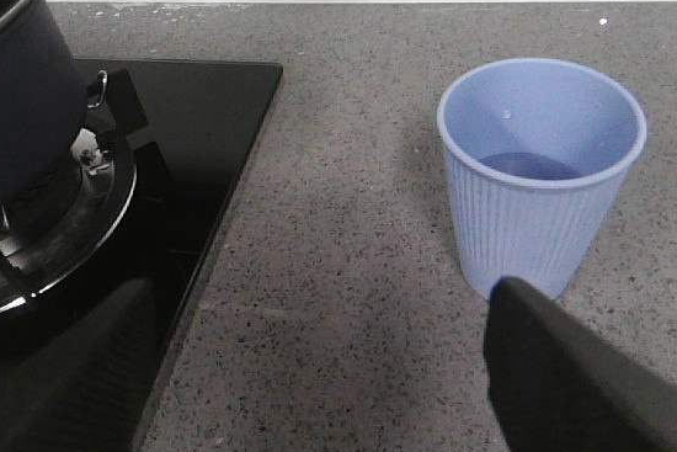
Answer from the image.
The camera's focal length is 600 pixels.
Imagine arms parked at each side of the frame. Which arm, right or left, would need to stretch more to reach the pale blue ribbed cup?
Answer:
left
Would the pale blue ribbed cup mostly fit inside a crop of the image's right half?
Answer:
yes
Were the photo reflected across its vertical midline, where would the pot @ column 8, row 90 end up, left or right?
Answer:
right
